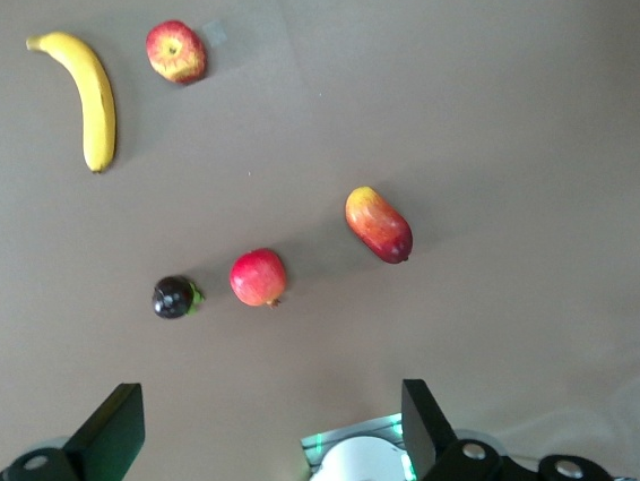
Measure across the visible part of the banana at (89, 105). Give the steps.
Physical span ≈ 17.1 cm
Endpoints: (52, 32), (113, 151)
Apparent span = √((113 - 52)² + (151 - 32)²) = 134 px
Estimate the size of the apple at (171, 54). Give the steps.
Physical span ≈ 6.8 cm
Endpoints: (151, 65), (201, 40)
Apparent span = √((201 - 151)² + (65 - 40)²) = 56 px
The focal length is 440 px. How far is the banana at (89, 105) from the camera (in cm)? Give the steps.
Distance = focal length · physical span / apparent span = 440 · 17.1 / 134 = 56.1 cm
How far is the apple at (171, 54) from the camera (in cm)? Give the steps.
Distance = focal length · physical span / apparent span = 440 · 6.8 / 56 = 53.4 cm
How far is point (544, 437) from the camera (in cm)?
73.4
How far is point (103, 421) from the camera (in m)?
0.123
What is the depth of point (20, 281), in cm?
67.1
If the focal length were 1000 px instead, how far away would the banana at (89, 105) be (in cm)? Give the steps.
Distance = focal length · physical span / apparent span = 1000 · 17.1 / 134 = 127.6 cm
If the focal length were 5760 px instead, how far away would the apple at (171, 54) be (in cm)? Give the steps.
Distance = focal length · physical span / apparent span = 5760 · 6.8 / 56 = 699.4 cm
